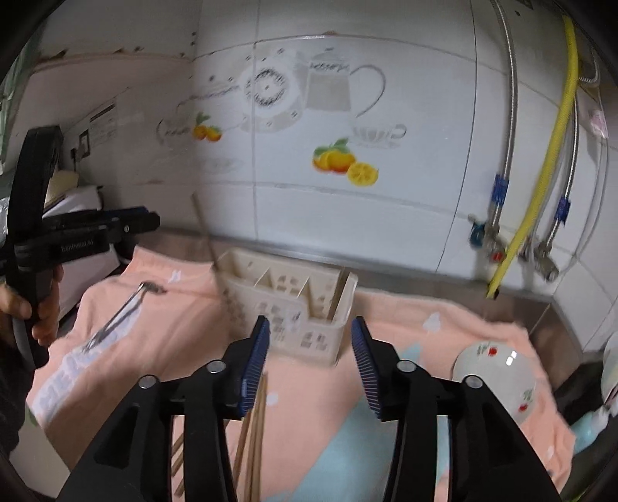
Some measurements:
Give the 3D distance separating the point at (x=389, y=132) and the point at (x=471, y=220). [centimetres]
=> 18.8 cm
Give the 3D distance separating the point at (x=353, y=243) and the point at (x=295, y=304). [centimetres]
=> 16.5 cm
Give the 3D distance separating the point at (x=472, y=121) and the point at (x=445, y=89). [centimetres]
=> 5.8 cm
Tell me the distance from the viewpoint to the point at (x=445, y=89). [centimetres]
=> 22.0 cm
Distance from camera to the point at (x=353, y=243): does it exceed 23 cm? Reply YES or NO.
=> YES
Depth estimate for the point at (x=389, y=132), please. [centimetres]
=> 28.2 cm
